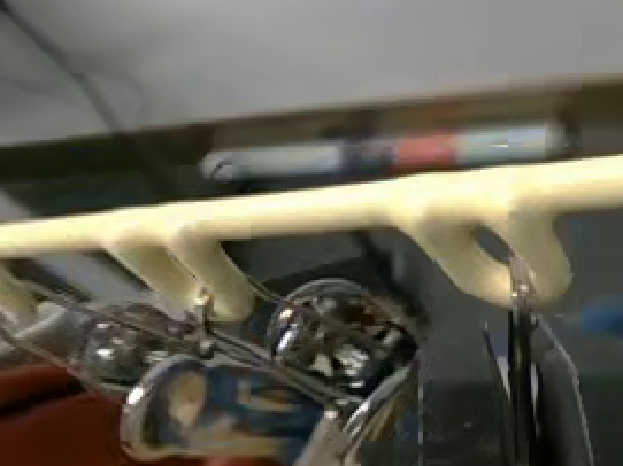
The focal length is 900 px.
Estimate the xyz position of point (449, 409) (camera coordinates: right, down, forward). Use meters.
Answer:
(0.012, 0.015, 0.076)

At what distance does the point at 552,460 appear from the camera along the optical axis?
0.075 meters

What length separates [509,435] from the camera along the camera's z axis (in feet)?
0.241

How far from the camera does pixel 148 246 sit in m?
0.120

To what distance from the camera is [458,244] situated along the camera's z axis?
0.326 ft

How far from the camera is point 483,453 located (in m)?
0.070

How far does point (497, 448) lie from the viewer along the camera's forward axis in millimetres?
71

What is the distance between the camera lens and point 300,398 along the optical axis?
116mm

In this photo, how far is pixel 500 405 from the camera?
7.6 cm

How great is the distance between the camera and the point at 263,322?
11.9 centimetres
